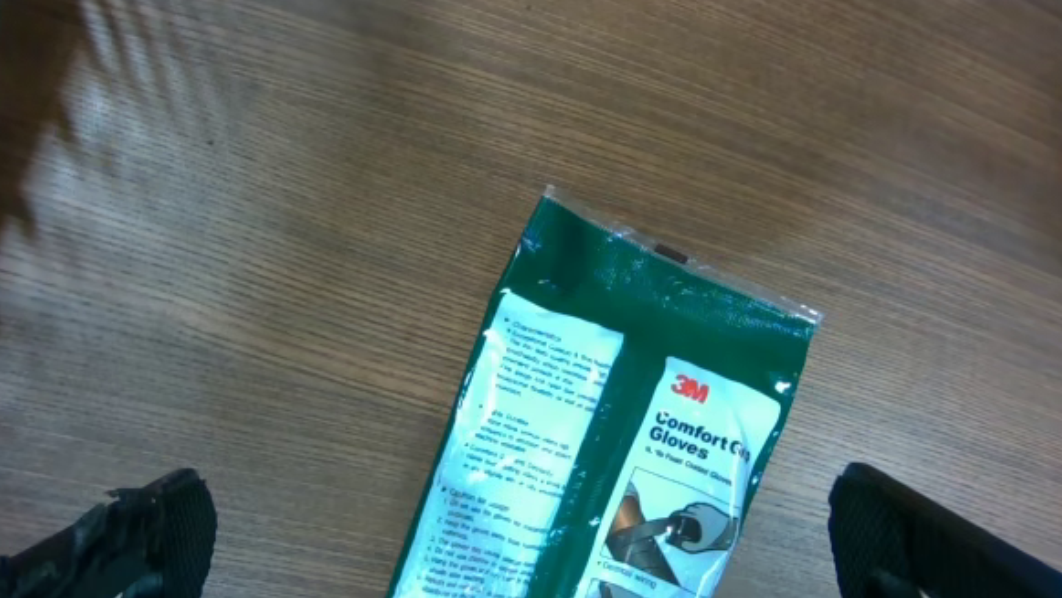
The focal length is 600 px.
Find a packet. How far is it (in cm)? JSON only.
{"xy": [637, 363], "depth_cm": 23.8}
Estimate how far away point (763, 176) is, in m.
0.272
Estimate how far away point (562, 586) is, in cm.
23.0
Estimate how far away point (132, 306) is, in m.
0.216
